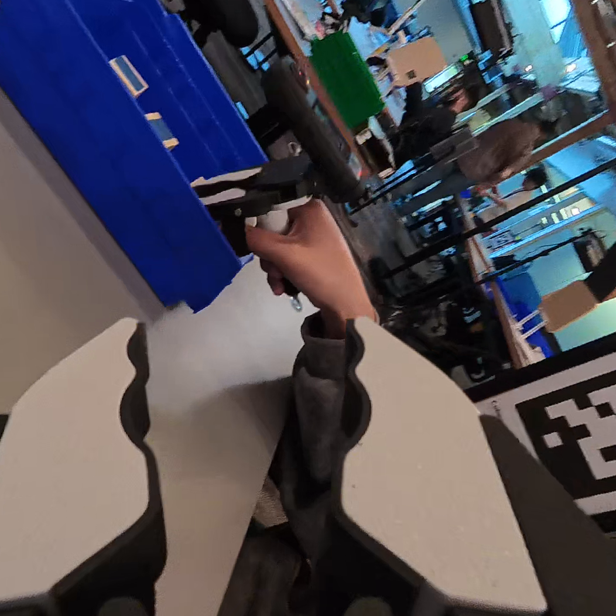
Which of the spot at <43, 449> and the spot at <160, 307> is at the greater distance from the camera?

spot at <160, 307>

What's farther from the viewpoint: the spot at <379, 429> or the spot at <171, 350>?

spot at <171, 350>

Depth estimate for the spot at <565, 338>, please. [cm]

422.0

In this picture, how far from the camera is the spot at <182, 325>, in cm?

46.7

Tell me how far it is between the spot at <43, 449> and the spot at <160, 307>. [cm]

38.6

